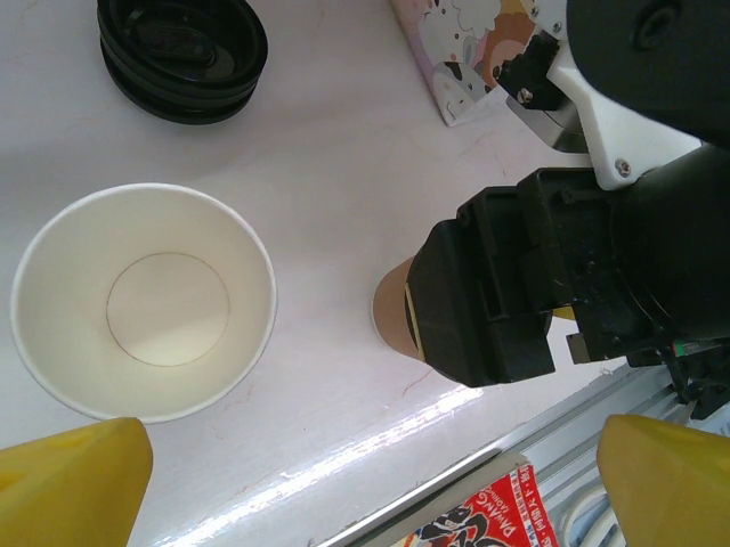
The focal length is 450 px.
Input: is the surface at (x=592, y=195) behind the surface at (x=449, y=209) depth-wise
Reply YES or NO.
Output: NO.
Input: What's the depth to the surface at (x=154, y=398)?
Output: 181 millimetres.
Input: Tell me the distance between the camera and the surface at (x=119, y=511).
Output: 84 millimetres.
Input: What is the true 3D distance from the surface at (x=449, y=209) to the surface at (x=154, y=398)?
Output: 249 millimetres.
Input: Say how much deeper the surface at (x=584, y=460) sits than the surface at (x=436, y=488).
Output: 50 millimetres.
